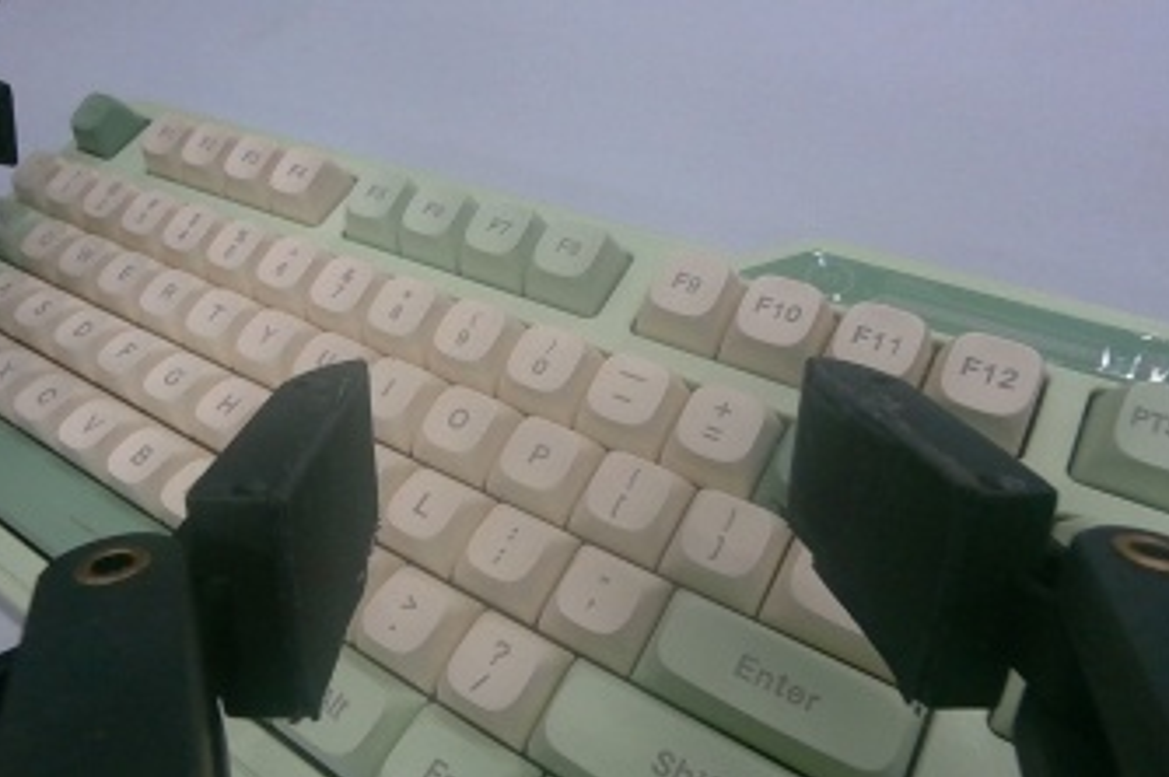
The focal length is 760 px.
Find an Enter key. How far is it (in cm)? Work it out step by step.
Location: (792, 701)
Endpoints: (759, 746), (810, 651)
Apparent size = √((810 − 759)² + (746 − 651)²) = 108 px
Physical size ≈ 1.6 cm
Depth = focal length × physical size / apparent size = 760 × 1.6 / 108 = 11.3 cm
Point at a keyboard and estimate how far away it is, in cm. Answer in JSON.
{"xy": [610, 677], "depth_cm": 12.2}
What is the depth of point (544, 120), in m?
0.265
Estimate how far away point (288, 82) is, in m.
0.313
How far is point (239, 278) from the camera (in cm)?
19.1
